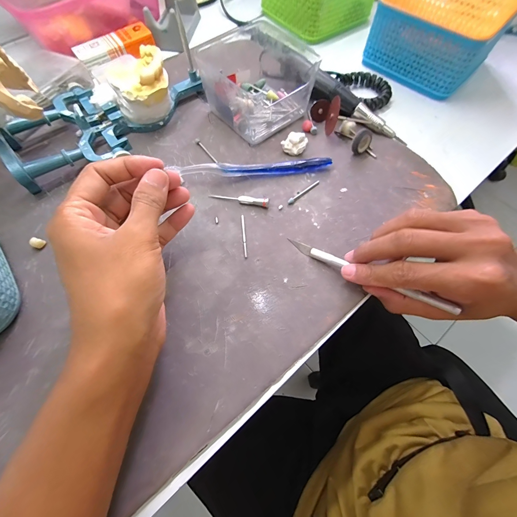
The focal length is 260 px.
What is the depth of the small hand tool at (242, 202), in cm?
25.3
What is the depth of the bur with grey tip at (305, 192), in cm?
25.9
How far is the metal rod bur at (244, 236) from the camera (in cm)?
23.7
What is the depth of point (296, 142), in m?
0.271
